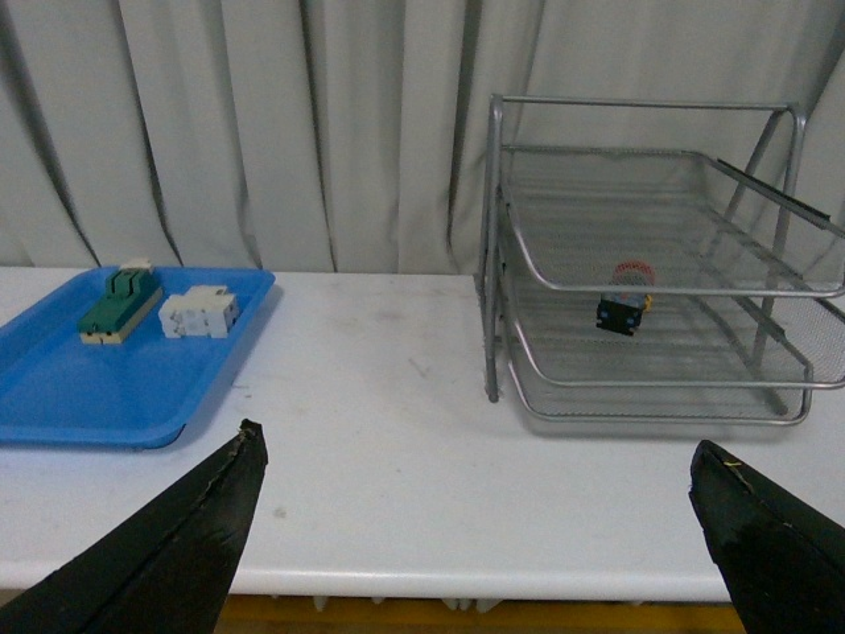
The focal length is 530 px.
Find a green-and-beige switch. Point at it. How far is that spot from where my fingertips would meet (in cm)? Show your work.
Where the fingertips would meet: at (468, 435), depth ~ 10.2 cm
Green-and-beige switch: at (119, 301), depth ~ 61.4 cm
Forward = object depth - fingertip depth = 61.4 - 10.2 = 51.2 cm
Right of the fingertips ~ -36.4 cm
Down from the fingertips ~ -4.8 cm
Straight-line distance = sqrt(forward**2 + right**2 + down**2) = sqrt(51.2**2 + (-36.4)**2 + (-4.8)**2) = 63.0 cm
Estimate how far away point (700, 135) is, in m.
0.627
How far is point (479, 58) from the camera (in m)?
0.583
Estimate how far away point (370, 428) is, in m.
0.480
